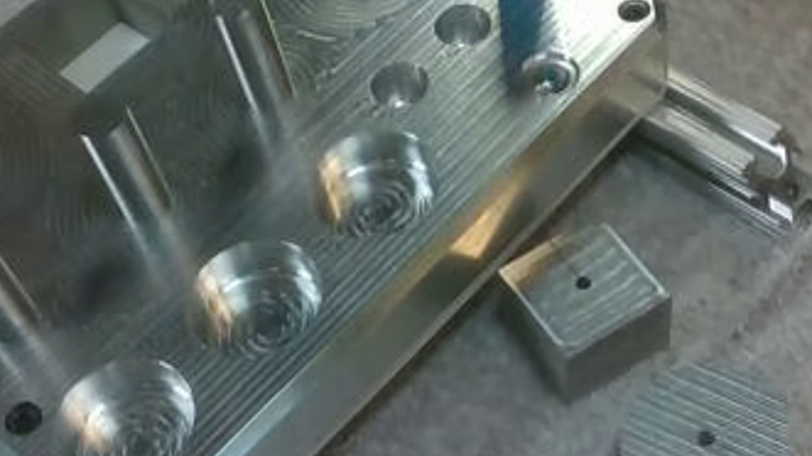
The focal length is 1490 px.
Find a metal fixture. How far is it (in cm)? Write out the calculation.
Position in the image: (589, 310)
Edge pixels: (550, 242), (625, 368)
Span in the image = sqrt((625 - 550)**2 + (368 - 242)**2) = 147 px
Actual span ~ 4.6 cm
Distance from the camera = focal length * actual span / span in the image = 1490 * 4.6 / 147 = 46.6 cm
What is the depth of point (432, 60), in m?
0.482
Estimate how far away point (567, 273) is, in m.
0.465
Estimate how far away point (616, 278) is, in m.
0.461
